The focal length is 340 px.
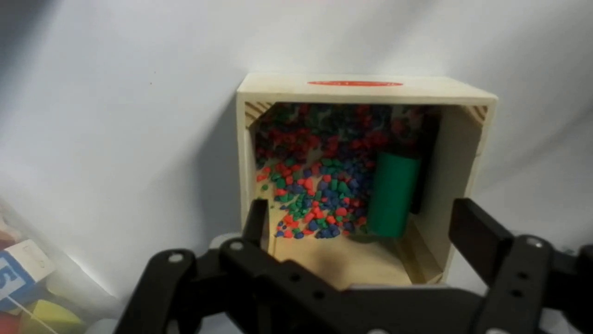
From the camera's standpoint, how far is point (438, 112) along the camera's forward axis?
0.223 m

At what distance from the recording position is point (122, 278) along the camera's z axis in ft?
0.937

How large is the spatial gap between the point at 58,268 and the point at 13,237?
3.9 cm

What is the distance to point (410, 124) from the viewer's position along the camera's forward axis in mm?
232

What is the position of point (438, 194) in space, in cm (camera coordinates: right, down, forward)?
(9.1, 1.7, 22.2)

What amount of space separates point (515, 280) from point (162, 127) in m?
0.216

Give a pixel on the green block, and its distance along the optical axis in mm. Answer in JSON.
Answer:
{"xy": [394, 195], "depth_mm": 226}

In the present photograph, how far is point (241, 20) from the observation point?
0.207m

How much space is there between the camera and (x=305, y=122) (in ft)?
0.750

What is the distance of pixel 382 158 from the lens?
0.734ft

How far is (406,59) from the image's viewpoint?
218 millimetres

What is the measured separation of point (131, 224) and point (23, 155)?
86 millimetres

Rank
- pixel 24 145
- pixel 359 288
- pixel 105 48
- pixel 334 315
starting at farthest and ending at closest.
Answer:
pixel 24 145
pixel 105 48
pixel 359 288
pixel 334 315

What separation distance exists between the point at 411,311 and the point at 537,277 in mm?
36

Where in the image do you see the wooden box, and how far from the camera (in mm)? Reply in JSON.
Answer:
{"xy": [366, 93], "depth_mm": 169}

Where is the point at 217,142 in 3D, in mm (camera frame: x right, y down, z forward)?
(-57, -19, 238)

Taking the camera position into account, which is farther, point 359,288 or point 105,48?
point 105,48

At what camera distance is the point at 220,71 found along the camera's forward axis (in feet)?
0.719

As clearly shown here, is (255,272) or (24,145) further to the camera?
(24,145)
